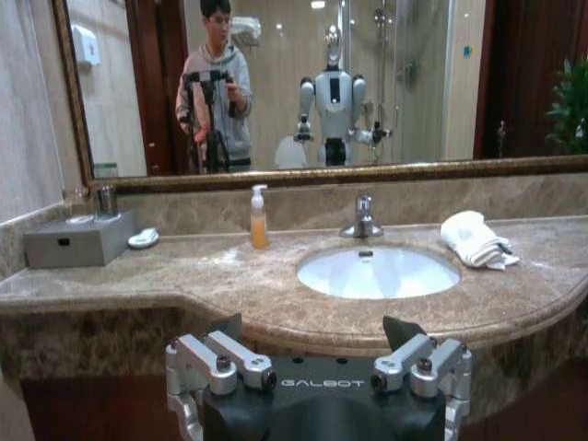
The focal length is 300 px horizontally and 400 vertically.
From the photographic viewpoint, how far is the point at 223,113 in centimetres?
166.8

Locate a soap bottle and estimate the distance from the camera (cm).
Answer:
(259, 219), 82.1 cm

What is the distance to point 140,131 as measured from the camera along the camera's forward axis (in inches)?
54.53

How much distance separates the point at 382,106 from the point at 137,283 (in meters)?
2.17

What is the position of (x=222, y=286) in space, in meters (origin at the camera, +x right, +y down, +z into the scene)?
(-0.153, 0.106, 0.643)

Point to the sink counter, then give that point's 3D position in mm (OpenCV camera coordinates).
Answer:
[230, 276], at (-143, 95, 681)

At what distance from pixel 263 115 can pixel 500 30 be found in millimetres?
1388

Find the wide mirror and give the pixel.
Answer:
(414,82)

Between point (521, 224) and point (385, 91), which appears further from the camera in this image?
point (385, 91)

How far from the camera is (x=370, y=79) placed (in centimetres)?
236.7

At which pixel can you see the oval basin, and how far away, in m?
[377,271], 0.684 m

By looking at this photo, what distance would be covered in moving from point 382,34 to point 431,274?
2.08m

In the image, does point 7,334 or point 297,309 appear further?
point 7,334

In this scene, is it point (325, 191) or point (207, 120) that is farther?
point (207, 120)

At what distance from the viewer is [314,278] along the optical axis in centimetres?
67.4

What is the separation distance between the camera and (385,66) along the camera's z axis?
7.790 ft

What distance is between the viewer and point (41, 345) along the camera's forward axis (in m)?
0.72

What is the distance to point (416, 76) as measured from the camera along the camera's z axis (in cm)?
234.4

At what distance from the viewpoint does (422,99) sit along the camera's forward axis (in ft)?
7.54

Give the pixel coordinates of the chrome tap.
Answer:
[365, 219]

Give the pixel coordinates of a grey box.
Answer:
[77,241]

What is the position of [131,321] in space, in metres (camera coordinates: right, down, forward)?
(-0.370, 0.173, 0.683)

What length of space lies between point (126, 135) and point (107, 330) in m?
0.80
